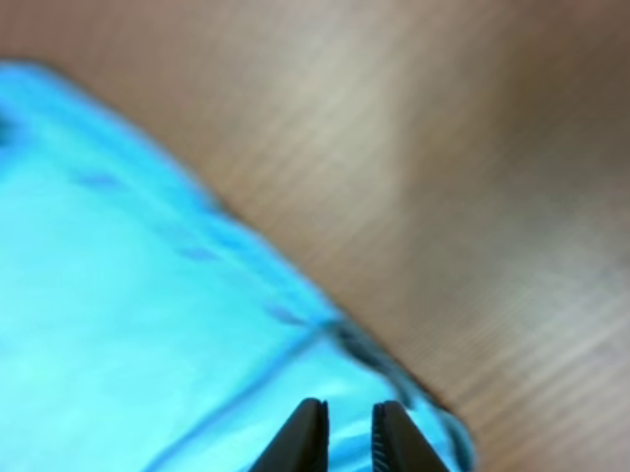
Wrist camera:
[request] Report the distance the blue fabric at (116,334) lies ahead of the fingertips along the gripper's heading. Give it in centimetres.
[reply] 14.7
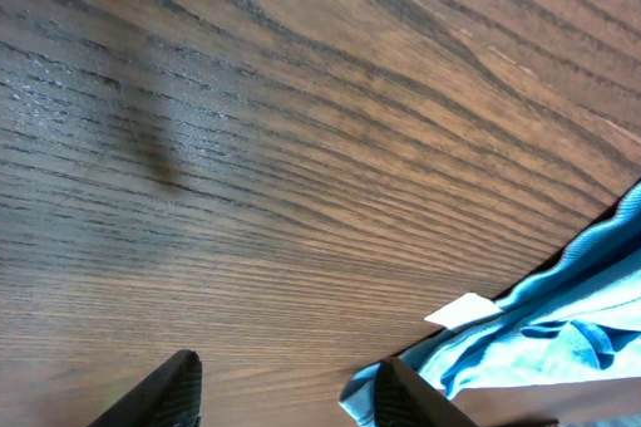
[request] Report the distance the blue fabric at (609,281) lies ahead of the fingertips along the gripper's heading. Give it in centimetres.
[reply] 6.5
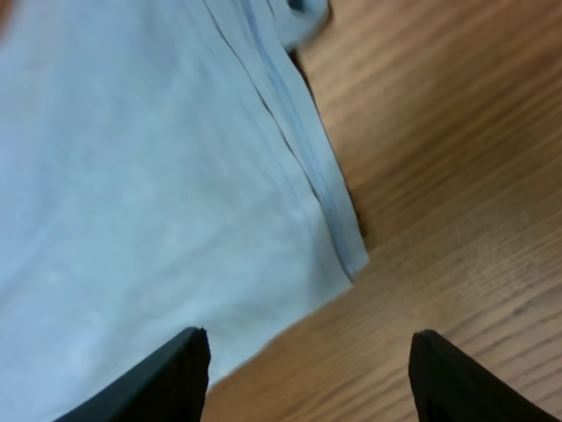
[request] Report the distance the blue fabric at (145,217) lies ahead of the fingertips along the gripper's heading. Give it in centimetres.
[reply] 12.7
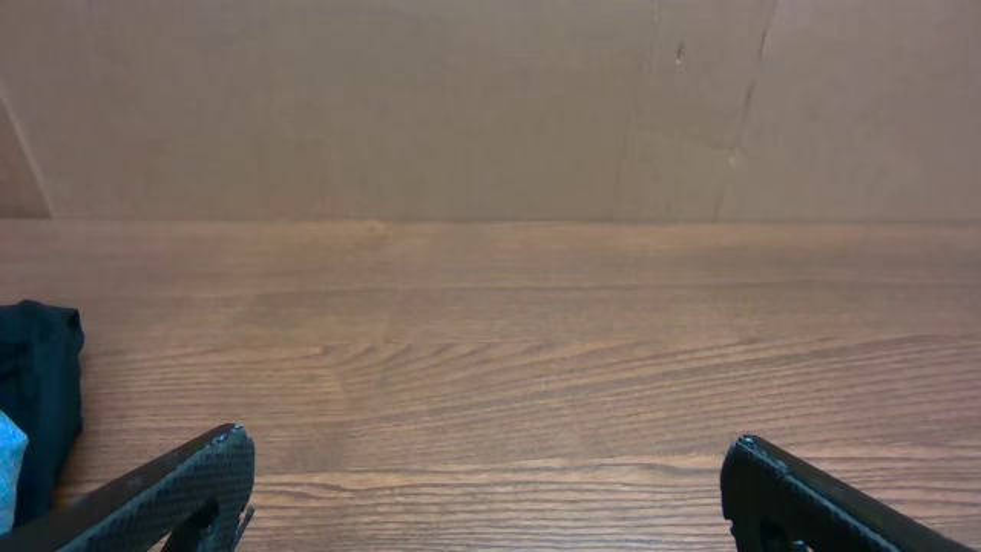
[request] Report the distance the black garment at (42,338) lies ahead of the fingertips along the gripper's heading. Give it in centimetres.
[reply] 17.9
